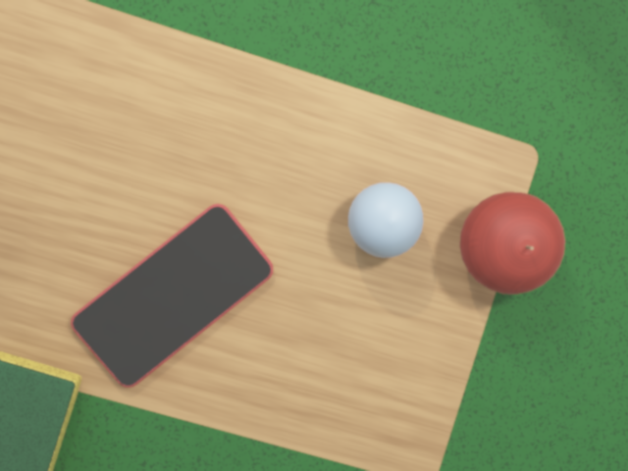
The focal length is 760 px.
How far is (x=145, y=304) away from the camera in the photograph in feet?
1.93

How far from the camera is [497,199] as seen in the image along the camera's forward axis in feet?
1.82

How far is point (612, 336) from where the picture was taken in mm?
619

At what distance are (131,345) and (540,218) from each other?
32.2cm

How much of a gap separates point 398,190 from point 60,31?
0.925ft

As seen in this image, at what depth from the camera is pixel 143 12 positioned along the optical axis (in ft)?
1.91

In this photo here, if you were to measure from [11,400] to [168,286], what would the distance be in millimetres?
141

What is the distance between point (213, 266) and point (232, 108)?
0.404 feet

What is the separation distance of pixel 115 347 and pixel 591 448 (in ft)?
1.30

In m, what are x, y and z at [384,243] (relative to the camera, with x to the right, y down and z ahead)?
(0.051, 0.006, 0.551)

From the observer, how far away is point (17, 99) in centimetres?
58.1

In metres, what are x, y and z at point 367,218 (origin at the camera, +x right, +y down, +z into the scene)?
(0.039, -0.012, 0.549)

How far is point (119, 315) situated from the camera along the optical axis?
58.8cm

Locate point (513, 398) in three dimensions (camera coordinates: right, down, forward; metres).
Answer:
(0.164, 0.134, 0.618)

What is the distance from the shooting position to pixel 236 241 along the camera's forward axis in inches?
23.18

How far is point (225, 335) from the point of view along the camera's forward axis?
0.60 metres

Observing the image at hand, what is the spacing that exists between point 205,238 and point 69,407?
6.45 inches

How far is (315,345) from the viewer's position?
0.61m
